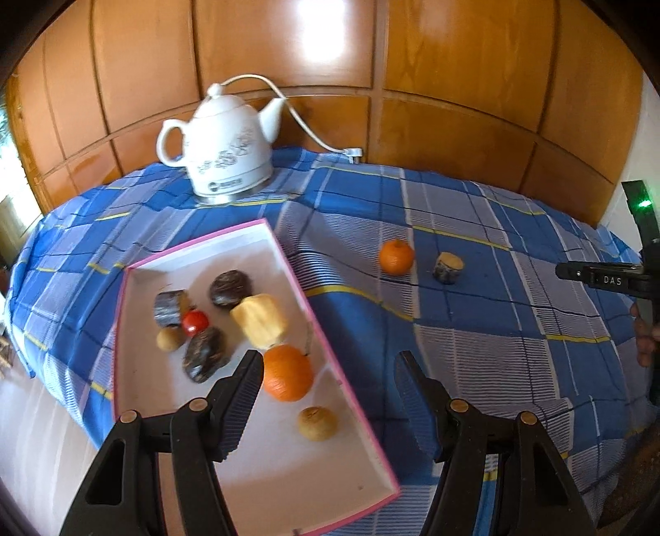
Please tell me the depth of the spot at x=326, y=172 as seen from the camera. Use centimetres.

About 42.8 cm.

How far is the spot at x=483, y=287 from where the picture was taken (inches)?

About 10.5 in.

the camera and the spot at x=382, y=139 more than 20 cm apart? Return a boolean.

True

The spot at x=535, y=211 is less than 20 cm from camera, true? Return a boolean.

False

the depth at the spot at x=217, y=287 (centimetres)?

Somewhere near 22.3 cm.

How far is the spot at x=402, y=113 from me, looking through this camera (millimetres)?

405 mm.

